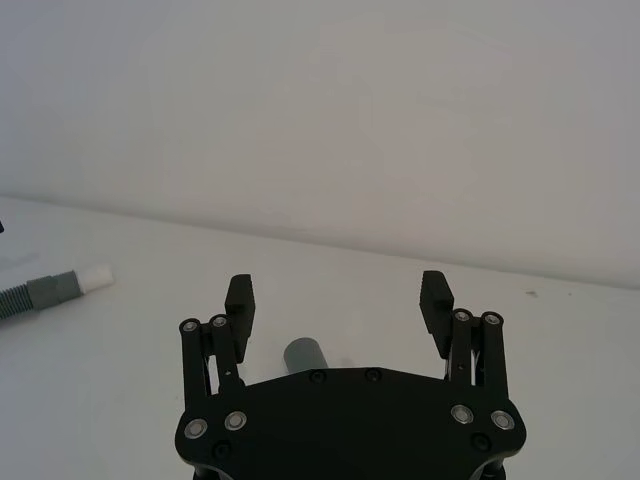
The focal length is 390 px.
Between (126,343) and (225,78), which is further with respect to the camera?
(225,78)

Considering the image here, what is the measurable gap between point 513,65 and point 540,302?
23.2cm

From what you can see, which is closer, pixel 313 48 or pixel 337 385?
pixel 337 385

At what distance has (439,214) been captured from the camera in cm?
45.0

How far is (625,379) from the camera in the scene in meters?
0.319

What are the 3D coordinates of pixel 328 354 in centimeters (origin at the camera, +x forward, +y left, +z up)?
(33.0, -0.5, -9.6)

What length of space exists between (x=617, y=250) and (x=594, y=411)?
213 millimetres

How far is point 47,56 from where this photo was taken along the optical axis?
18.07 inches

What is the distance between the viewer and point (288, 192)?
47.8 cm

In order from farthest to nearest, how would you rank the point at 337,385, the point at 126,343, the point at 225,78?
the point at 225,78, the point at 126,343, the point at 337,385

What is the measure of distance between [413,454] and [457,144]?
364 millimetres

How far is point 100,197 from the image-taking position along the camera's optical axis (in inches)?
21.97

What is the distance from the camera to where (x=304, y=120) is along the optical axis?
42.8cm

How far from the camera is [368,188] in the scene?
1.479ft

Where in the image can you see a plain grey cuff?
[302, 354]

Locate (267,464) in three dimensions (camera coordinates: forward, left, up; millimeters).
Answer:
(95, 13, -55)

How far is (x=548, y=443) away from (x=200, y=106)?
1.492 feet

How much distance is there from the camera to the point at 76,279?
37.1 centimetres
